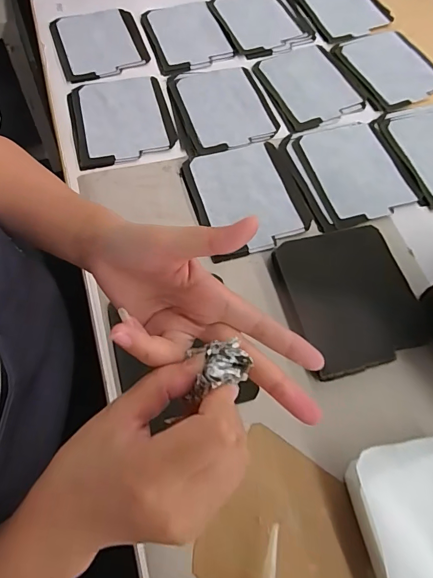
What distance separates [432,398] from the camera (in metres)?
0.471

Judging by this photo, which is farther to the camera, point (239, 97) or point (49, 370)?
point (239, 97)

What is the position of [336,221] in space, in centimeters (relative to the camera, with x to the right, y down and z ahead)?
(13.9, -9.2, 49.2)

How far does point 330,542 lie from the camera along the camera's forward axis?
1.363ft

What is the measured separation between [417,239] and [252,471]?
31.8 cm

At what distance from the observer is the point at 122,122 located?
460 mm

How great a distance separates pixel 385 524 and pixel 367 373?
0.399ft

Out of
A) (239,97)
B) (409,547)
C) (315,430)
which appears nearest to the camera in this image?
(409,547)

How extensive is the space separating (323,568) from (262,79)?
54.3 cm

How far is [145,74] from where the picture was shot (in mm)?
490

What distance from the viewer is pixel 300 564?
40.7 cm

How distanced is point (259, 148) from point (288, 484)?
36.0cm

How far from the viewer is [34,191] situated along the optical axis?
1.012 feet

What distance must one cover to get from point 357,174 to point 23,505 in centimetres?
48.0

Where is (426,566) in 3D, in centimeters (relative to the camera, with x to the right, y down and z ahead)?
(14.7, 19.3, 39.6)

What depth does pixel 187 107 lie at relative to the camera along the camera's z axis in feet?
1.597

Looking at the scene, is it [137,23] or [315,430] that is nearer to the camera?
[315,430]

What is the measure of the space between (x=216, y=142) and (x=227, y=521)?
0.392 meters

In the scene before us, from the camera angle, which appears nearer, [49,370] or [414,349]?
[49,370]

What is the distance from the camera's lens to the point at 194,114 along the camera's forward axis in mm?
486

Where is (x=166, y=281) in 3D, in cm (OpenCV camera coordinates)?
(-3.7, -0.9, 26.8)

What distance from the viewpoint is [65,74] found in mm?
459

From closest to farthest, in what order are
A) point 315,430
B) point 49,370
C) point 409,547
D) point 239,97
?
1. point 49,370
2. point 409,547
3. point 315,430
4. point 239,97
